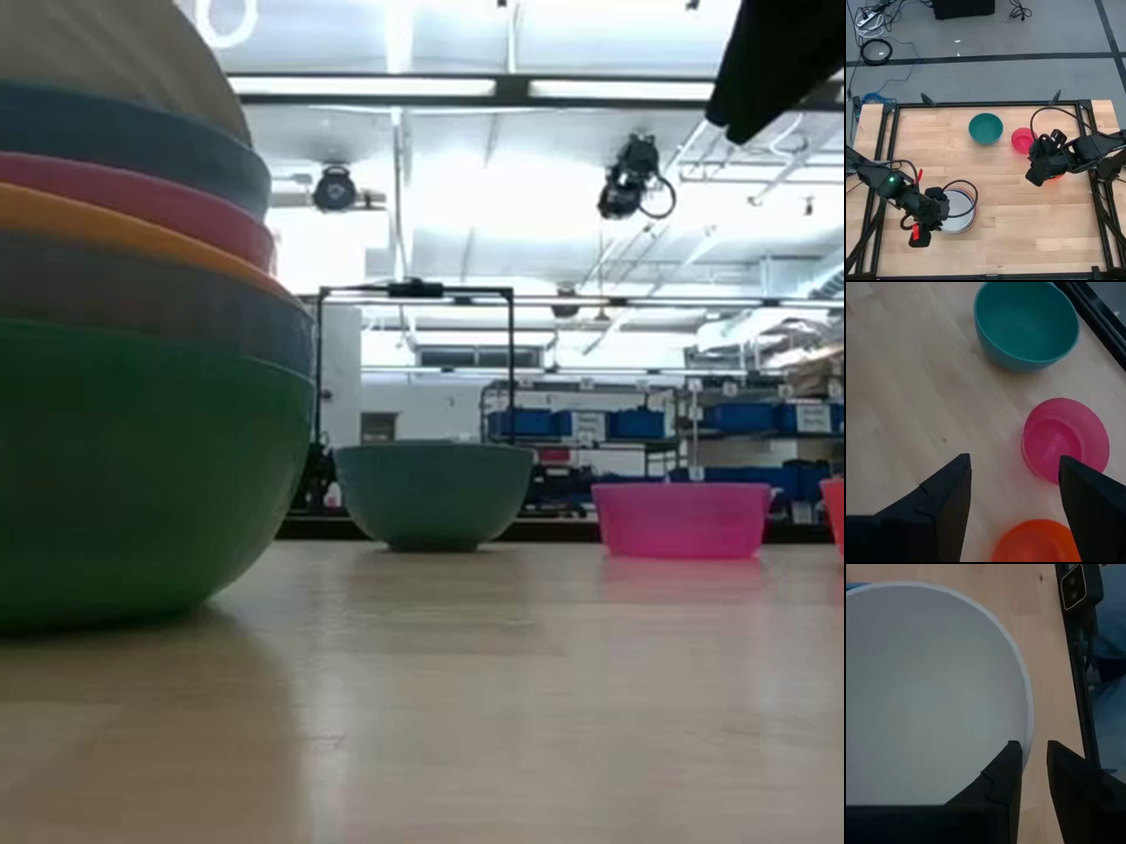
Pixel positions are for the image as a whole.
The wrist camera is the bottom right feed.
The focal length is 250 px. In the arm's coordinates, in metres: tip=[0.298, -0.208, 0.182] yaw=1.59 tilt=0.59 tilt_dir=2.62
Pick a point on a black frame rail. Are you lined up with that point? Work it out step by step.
Black frame rail: at (1078, 681)
Where the gripper would land: (970, 747)
Gap right in the image ≈ 0.138 m
Gap up in the image ≈ 0.083 m
Image right, in the arm's axes = (cos(yaw), sin(yaw)) = (cos(1.59), sin(1.59)) = (-0.019, 1.000)
Image up, in the arm's axes = (-sin(yaw), cos(yaw)) = (-1.000, -0.019)
Move = gap right × image right + gap up × image up = 0.138 × (-0.019, 1.000) + 0.083 × (-1.000, -0.019) = (-0.086, 0.136) m
Goal = tip + move = (0.298, -0.208) + (-0.086, 0.136) = (0.212, -0.072) m
Distance to move = √((-0.086)² + 0.136²) = 0.161 m
Lined up (within 0.02 m)? 0.161 ≥ 0.02, so no
